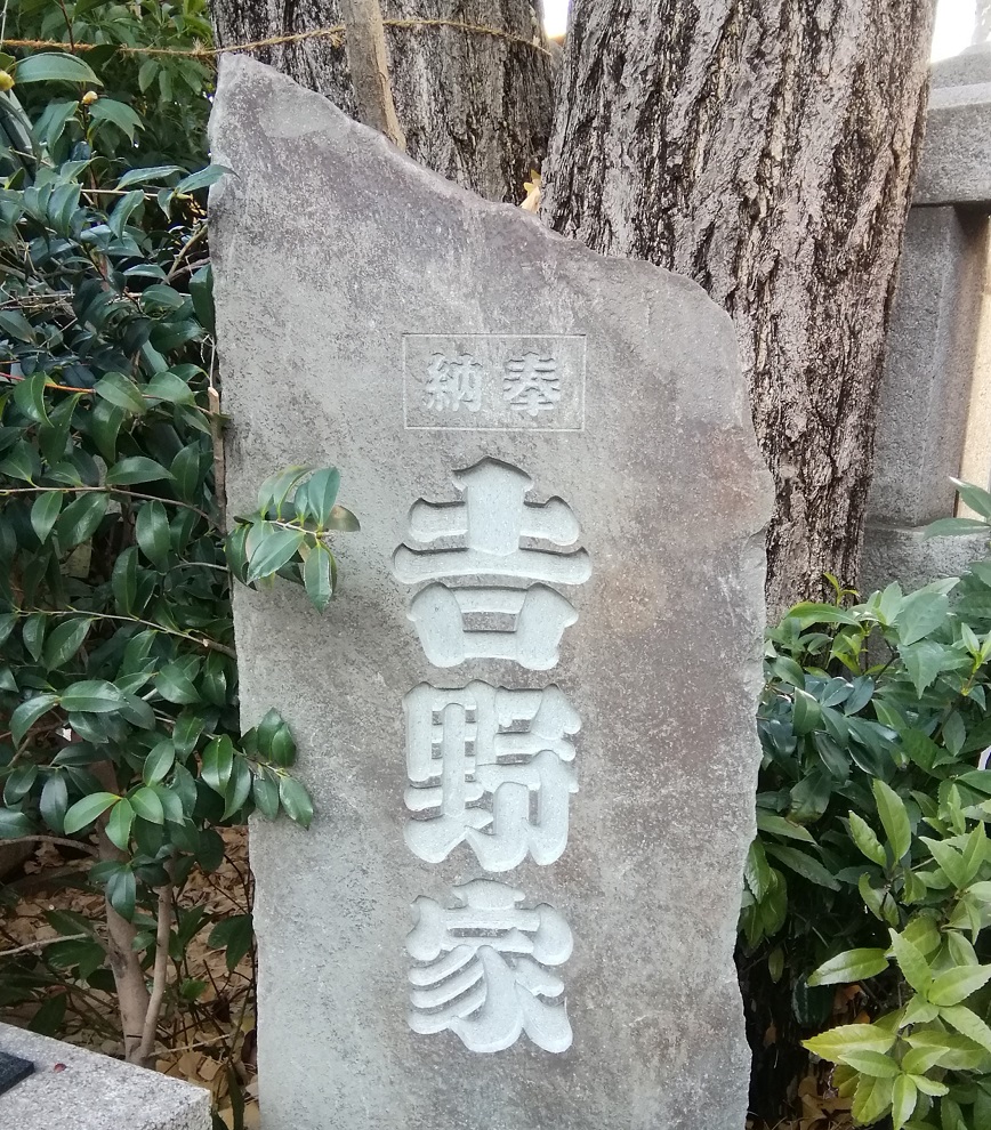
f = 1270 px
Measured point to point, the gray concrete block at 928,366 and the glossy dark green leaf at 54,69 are 118 centimeters apart.
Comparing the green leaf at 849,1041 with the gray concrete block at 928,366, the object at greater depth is the gray concrete block.
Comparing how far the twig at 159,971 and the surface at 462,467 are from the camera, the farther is the twig at 159,971.
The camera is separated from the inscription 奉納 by 115 centimeters.
